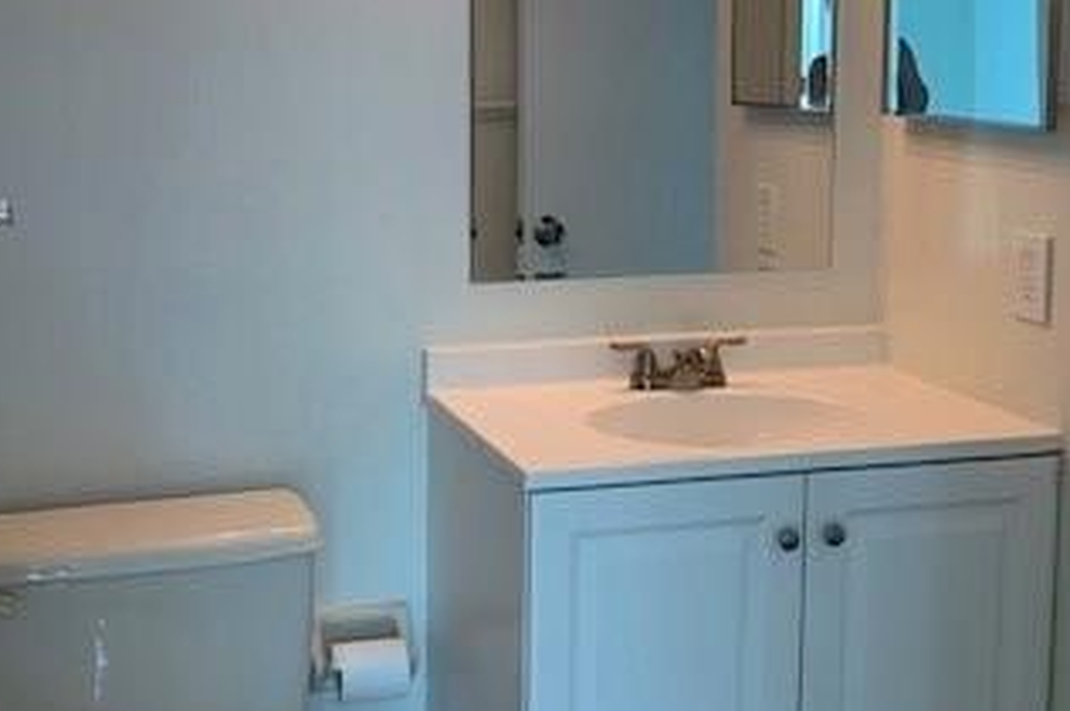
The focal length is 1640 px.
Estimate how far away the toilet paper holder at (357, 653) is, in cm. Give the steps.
Edges: (314, 653), (414, 653)
Physical size ≈ 16.3 cm
Size in pixels = 414 - 314 = 100 px
Depth = focal length * physical size / size in pixels = 1640 * 16.3 / 100 = 267.3 cm
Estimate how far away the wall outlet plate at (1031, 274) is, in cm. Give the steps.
Edges: (1035, 232), (1033, 328)
Physical size ≈ 14.3 cm
Size in pixels = sqrt((1035 - 1033)^2 + (328 - 232)^2) = 96 px
Depth = focal length * physical size / size in pixels = 1640 * 14.3 / 96 = 244.3 cm
